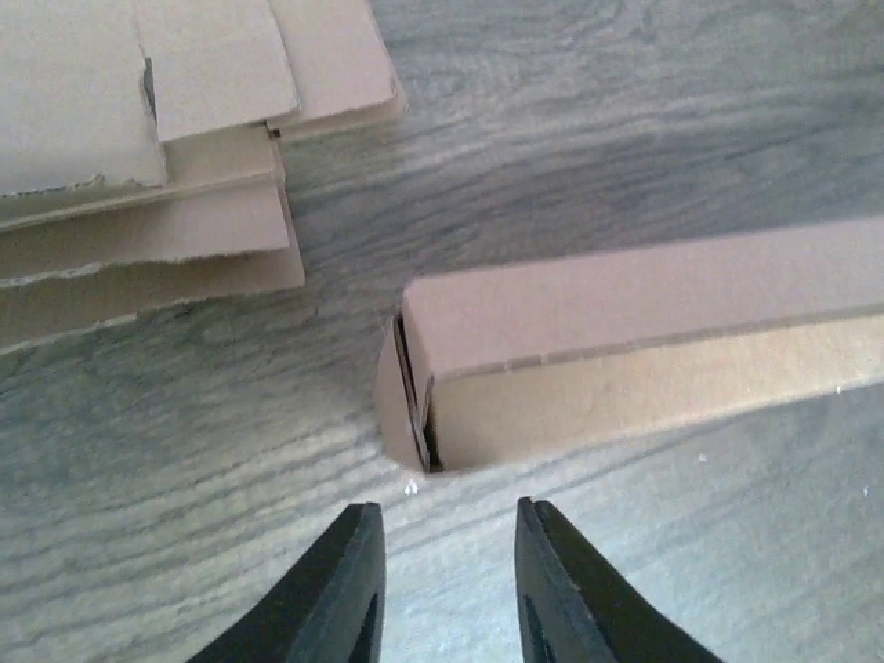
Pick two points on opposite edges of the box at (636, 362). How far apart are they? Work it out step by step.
Actual size ≈ 3.4 cm
Edges: (621, 251), (646, 432)
Size in pixels = √((646 − 621)² + (432 − 251)²) = 183 px
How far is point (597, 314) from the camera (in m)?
0.090
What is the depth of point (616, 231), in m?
0.261
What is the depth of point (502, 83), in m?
0.266
